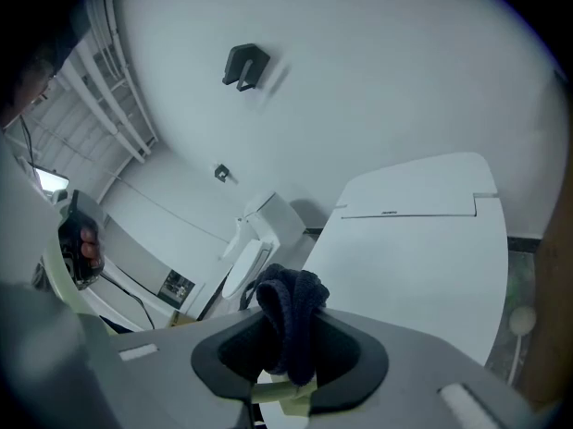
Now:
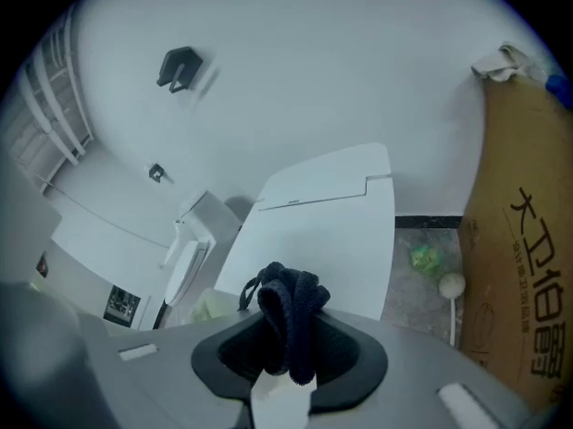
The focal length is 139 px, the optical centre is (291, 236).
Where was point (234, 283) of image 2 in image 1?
hidden
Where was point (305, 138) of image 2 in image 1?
[388, 140]
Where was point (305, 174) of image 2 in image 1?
[397, 181]
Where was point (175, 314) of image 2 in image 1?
[225, 305]
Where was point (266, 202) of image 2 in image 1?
[349, 209]
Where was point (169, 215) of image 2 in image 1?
[231, 213]
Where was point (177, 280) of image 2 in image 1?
[237, 276]
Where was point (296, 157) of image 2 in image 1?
[375, 161]
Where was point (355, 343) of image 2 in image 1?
on the gripper
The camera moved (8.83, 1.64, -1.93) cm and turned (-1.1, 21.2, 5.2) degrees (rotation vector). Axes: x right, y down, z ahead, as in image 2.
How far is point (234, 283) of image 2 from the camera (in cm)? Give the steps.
Match in image 1: hidden, so can't triangulate
Estimated depth ≈ 31.2 cm
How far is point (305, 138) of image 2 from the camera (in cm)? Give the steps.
Match in image 1: (388, 140)
Lens distortion: too large to triangulate
Estimated depth ≈ 44.5 cm
